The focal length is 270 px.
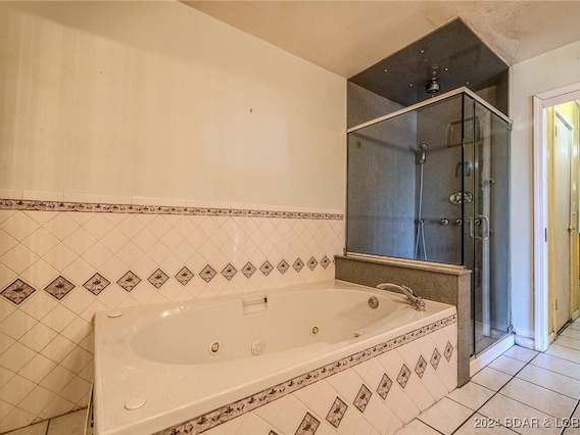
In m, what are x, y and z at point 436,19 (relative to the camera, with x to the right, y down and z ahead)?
(0.92, -1.24, 1.70)

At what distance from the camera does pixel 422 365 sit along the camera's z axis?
4.36ft

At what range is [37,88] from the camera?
1281 millimetres

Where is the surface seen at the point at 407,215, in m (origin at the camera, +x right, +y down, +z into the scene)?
(1.17, -0.02, 2.71)

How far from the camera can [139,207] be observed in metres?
1.49

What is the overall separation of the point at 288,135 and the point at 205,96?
64cm

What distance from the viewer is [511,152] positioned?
2.21 meters

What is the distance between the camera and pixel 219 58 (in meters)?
1.76

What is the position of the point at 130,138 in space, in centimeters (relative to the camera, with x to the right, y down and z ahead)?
(-85, -42, 148)

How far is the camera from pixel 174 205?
1587mm

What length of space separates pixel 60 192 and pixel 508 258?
3010 mm

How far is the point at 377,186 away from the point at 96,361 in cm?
236

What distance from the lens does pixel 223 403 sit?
0.75 meters

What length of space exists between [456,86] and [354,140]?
105cm

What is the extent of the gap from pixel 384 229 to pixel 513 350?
4.25ft

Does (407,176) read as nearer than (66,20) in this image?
No

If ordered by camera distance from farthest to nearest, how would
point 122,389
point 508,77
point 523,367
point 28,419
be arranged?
point 508,77 > point 523,367 > point 28,419 > point 122,389

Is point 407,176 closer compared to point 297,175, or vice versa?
point 297,175

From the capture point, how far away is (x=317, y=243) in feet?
7.25

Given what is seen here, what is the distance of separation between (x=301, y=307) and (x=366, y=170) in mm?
1389

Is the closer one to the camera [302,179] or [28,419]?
[28,419]

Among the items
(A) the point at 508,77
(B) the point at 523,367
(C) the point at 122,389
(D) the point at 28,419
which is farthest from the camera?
(A) the point at 508,77

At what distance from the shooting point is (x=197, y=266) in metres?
1.66
